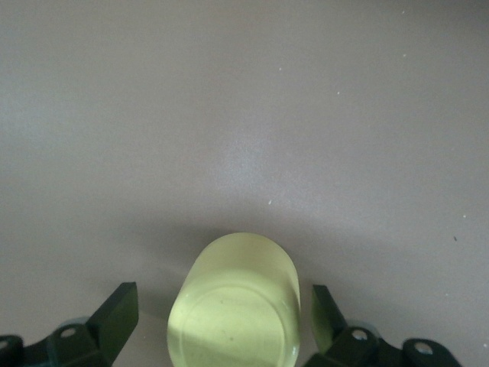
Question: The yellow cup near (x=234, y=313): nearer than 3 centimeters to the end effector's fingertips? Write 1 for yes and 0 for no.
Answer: 0

